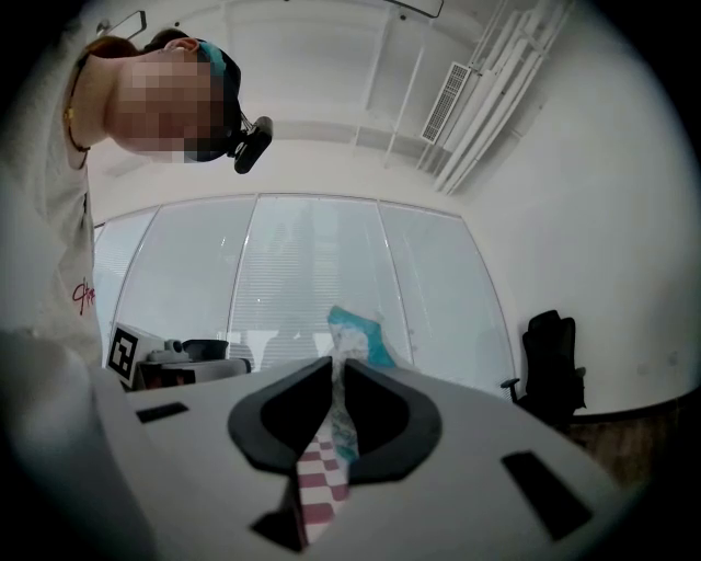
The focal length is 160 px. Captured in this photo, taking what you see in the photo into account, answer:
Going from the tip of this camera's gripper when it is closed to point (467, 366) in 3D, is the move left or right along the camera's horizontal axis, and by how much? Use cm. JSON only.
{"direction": "right", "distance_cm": 89.1}

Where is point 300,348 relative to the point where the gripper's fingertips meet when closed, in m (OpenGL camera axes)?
(-0.224, -0.320, -0.752)

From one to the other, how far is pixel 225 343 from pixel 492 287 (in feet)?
6.819

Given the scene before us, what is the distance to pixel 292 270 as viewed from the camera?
103.5 centimetres

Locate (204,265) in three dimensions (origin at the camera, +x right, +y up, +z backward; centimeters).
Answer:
(-93.5, 10.6, -92.5)

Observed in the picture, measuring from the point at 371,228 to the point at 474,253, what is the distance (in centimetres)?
110.2

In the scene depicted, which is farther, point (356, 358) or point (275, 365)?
point (275, 365)

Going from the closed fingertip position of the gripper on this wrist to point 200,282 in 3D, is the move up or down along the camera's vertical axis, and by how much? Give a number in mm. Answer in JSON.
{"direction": "up", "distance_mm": 48}

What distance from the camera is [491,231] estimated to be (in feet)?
4.606

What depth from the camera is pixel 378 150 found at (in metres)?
1.863

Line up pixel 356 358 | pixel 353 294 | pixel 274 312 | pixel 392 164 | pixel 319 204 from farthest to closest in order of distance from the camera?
1. pixel 392 164
2. pixel 319 204
3. pixel 353 294
4. pixel 274 312
5. pixel 356 358

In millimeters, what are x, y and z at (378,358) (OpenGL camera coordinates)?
(22, -48, -95)

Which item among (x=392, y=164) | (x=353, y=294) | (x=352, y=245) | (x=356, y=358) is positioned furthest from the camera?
(x=392, y=164)

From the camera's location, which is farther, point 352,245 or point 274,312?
point 352,245

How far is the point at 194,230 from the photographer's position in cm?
101.3

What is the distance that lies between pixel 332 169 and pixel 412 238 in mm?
1082

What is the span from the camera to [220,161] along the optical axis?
1.383m

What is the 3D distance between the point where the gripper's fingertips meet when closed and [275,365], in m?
0.873

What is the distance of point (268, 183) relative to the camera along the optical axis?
51.87 inches

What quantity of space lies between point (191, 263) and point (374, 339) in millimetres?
1354

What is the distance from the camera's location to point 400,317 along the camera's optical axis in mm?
1025

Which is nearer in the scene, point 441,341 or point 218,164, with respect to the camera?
point 441,341

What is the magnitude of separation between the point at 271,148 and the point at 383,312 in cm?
218.4

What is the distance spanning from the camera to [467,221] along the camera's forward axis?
1557 millimetres

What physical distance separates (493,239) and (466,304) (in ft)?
3.050

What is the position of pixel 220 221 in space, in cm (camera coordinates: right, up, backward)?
(-95.5, 46.6, -108.4)

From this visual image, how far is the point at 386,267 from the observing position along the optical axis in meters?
1.156
